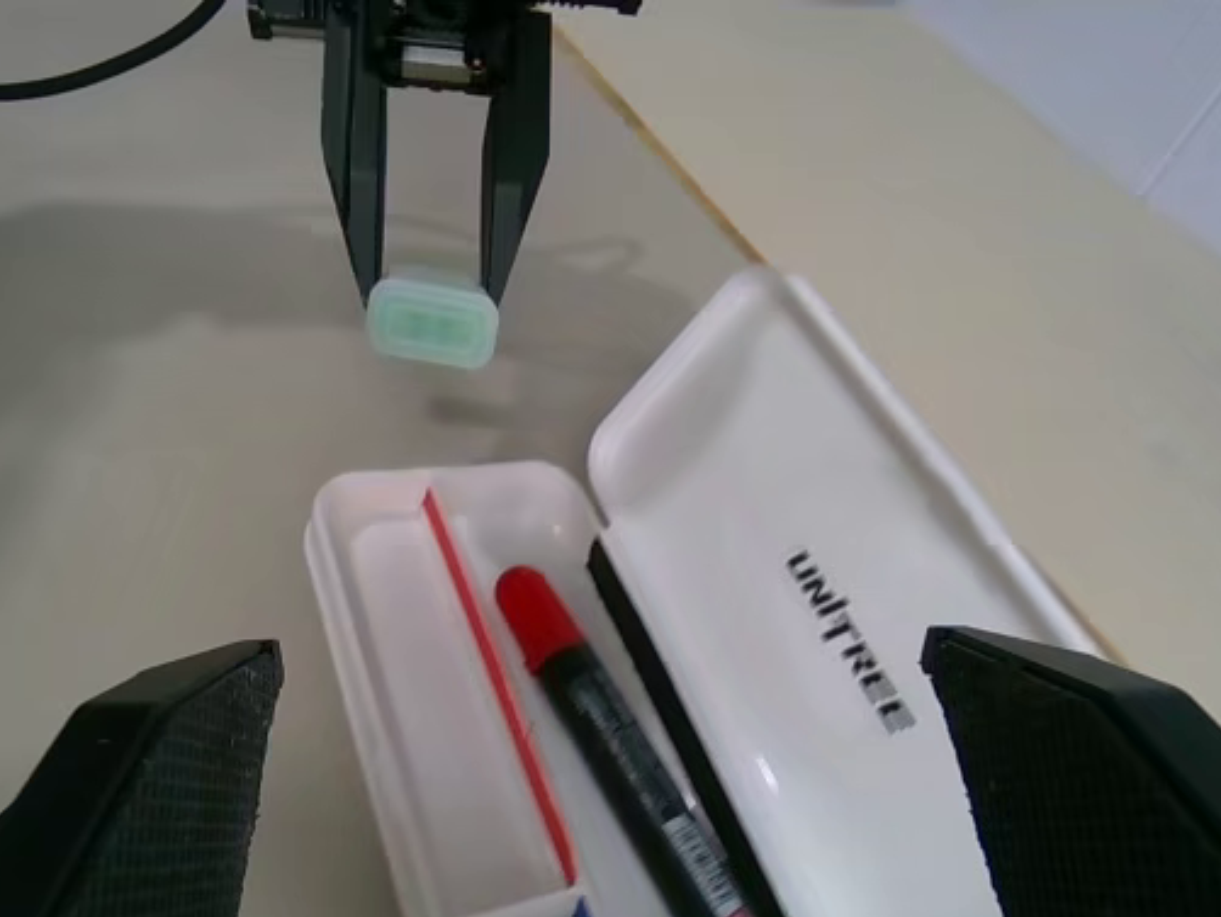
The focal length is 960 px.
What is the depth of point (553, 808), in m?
0.24
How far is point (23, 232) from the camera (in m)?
0.34
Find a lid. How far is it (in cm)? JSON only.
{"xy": [796, 529], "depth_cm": 24.8}
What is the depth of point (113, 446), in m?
0.29
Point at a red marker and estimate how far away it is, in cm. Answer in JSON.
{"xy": [677, 850], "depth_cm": 23.4}
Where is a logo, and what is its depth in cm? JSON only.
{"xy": [833, 609], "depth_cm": 23.7}
